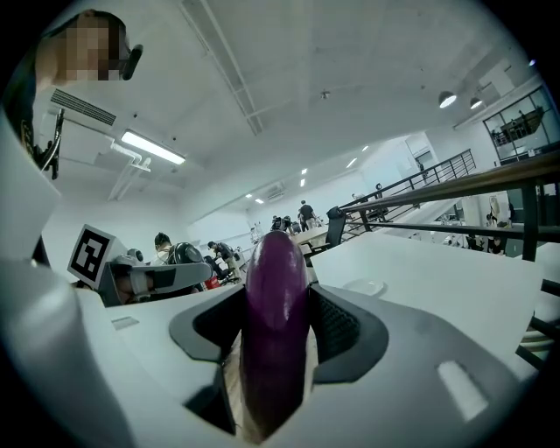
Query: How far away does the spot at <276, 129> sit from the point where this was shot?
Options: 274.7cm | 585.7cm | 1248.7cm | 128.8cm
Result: 274.7cm
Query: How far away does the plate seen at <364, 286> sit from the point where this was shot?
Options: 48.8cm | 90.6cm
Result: 48.8cm
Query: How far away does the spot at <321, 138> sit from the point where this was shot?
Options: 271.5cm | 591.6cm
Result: 271.5cm
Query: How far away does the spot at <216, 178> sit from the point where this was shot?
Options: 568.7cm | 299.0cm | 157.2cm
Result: 299.0cm
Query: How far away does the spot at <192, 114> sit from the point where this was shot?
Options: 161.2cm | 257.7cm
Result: 161.2cm
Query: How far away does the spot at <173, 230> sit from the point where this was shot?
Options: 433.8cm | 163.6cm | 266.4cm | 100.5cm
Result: 266.4cm
